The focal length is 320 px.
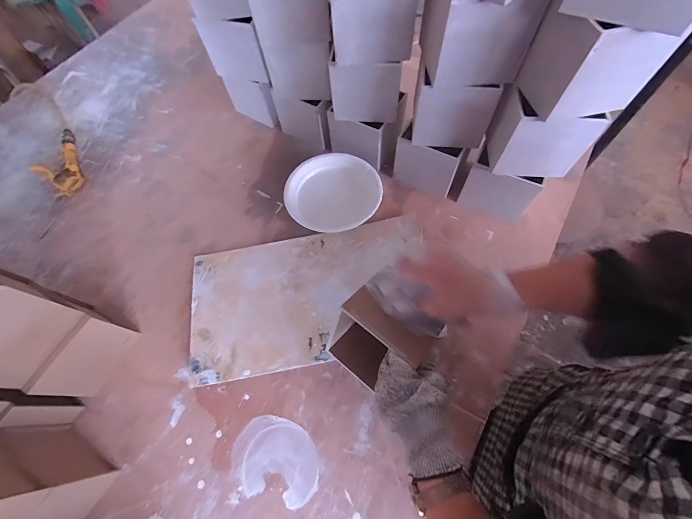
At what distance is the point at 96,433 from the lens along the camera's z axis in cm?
47.4

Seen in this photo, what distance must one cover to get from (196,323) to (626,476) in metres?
0.529

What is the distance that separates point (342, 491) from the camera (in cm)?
42.9

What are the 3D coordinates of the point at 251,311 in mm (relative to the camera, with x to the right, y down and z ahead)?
(-157, 87, 531)

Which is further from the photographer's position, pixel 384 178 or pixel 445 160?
pixel 384 178

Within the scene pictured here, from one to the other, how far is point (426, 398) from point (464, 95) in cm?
40.3

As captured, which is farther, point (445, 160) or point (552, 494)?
point (445, 160)

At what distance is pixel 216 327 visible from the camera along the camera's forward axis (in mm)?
516

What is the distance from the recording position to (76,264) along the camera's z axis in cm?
59.5

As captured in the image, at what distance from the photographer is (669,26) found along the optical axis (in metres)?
0.300

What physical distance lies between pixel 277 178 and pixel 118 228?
32.4 centimetres

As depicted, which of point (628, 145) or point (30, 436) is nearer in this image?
point (30, 436)

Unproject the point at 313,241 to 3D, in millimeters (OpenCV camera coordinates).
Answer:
(-61, -34, 596)

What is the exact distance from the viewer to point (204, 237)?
1.997ft

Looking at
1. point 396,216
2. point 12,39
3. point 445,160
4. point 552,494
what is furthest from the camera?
point 12,39

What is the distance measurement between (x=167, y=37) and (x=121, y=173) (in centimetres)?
44.6

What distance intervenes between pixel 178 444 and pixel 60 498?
12.9 centimetres

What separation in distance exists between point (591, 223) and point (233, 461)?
156.1cm

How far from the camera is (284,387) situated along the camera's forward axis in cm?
48.8

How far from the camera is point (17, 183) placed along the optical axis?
0.680 m

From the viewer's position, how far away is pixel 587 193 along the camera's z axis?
139.9 centimetres

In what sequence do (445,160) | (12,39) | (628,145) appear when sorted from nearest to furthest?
(445,160) < (12,39) < (628,145)

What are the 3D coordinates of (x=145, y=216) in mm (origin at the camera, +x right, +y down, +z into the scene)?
(-389, -84, 621)
